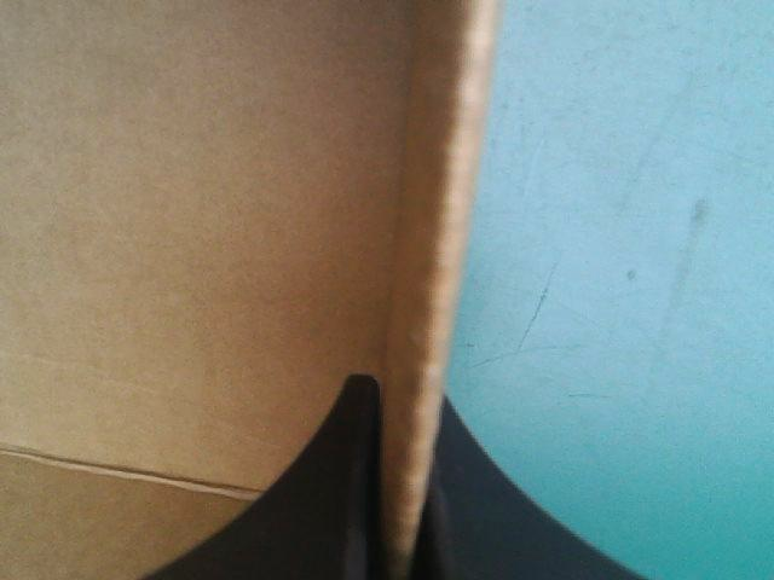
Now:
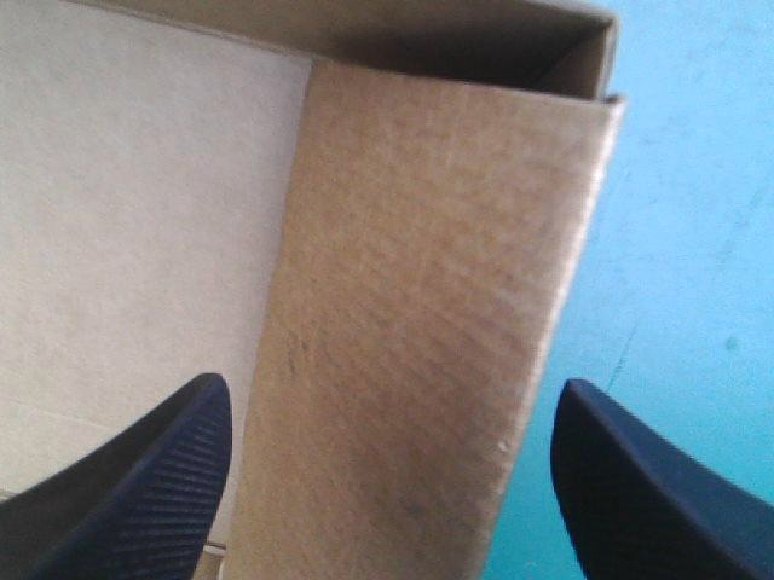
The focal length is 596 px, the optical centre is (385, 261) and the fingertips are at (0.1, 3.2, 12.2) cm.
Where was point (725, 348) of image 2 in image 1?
[627, 279]
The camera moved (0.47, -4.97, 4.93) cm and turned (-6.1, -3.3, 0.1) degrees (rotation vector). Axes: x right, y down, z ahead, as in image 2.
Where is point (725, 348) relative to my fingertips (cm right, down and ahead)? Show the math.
Same point in image 1: (627, 279)
Lens distortion: small
Corrected for the turn = (627, 279) rotated by (6.1, 3.3, -0.1) degrees = (669, 215)
Parallax in y = 215 - 348 = -133 px
Pixels from centre = 215 - 261 = -46 px
Depth = (focal length · move down - pixels from centre · move ahead) / parallax = (596 · (-4.97) - (-46) · 4.93) / (-133) = (-2962.12 - (-226.78)) / (-133) = -2735.34 / (-133) = 20.6 cm
Right of the camera ≈ 11.6 cm
Down from the camera ≈ 3.0 cm
From the fingertips = (right, down, depth) - fingertips = (11.6, 3.0, 20.6) - (0.1, 3.2, 12.2) = (11.5, -0.2, 8.4) cm
Between the fingers? no
